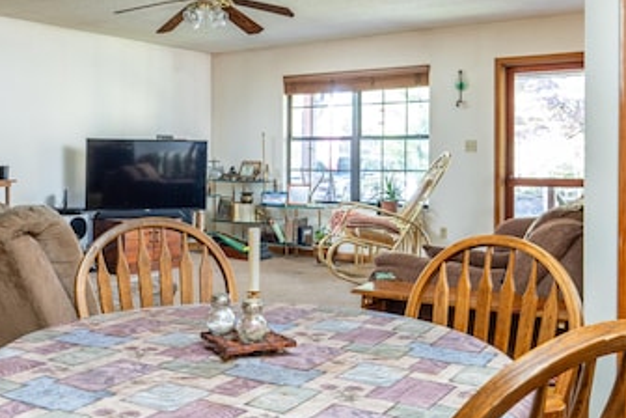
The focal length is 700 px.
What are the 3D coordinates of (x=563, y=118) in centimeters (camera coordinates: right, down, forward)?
(222, -82, 655)

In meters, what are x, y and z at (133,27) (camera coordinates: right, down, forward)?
(-1.71, -1.72, 6.47)

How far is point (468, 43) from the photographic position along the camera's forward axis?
6.74 meters

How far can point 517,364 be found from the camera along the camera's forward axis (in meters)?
0.67

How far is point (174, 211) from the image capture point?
23.1ft

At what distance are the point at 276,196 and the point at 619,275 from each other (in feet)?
17.2

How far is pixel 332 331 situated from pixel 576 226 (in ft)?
5.48

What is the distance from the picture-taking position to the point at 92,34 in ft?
22.2

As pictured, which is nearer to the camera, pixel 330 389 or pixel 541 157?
pixel 330 389

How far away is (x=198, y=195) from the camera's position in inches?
286

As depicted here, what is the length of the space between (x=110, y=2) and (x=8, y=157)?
5.70ft

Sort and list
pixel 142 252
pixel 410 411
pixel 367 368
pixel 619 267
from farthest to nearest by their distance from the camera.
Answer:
pixel 619 267 → pixel 142 252 → pixel 367 368 → pixel 410 411

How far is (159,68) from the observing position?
24.9 ft

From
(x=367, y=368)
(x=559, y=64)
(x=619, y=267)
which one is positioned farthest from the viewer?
(x=559, y=64)

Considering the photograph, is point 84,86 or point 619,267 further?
point 84,86

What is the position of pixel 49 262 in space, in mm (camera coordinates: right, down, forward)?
(-949, 192, 2451)

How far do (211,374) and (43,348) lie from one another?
0.39 metres

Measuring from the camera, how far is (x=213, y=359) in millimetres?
1367

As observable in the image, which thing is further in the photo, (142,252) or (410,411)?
(142,252)

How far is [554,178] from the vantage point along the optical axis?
21.7 feet

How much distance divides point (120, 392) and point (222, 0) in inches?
149

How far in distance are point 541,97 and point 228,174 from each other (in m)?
3.38

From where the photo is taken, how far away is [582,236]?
293 cm
